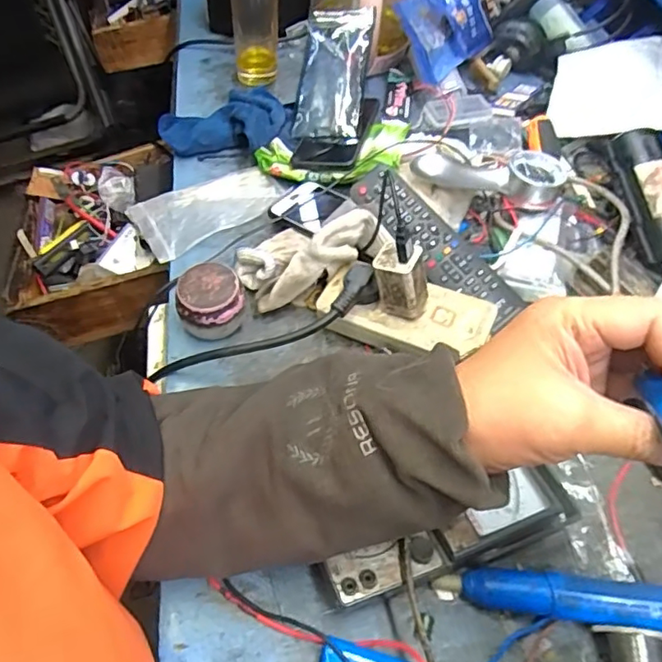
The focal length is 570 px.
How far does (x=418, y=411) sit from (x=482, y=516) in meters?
0.15

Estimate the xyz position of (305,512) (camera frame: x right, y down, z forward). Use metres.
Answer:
(-0.015, 0.101, 0.324)

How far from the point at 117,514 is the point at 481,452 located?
0.20 meters

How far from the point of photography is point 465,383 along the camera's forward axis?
30.8cm

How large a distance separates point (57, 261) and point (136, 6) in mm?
806

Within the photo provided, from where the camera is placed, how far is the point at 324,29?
0.73 m

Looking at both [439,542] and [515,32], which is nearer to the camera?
[439,542]

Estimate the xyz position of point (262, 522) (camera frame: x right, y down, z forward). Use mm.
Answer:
(-41, 111, 337)

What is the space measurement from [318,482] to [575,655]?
222mm

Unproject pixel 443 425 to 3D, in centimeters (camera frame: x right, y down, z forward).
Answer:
(5.4, 4.6, 28.9)

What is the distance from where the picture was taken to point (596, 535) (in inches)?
17.34

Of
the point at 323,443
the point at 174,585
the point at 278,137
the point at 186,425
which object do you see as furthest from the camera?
the point at 278,137

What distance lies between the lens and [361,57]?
27.95 inches

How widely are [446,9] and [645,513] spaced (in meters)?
0.71

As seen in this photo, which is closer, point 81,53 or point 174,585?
point 174,585

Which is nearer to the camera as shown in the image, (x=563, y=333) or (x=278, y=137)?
(x=563, y=333)

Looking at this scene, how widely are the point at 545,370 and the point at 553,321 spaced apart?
0.03 m

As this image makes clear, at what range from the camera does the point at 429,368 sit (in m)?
0.31

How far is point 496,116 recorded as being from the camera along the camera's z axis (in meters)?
0.78

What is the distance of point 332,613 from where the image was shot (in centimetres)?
39.8

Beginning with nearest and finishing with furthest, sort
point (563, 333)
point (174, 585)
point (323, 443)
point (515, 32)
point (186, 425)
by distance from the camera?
point (563, 333) < point (323, 443) < point (186, 425) < point (174, 585) < point (515, 32)

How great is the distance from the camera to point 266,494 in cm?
33.1

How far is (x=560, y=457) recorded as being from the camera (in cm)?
29.3
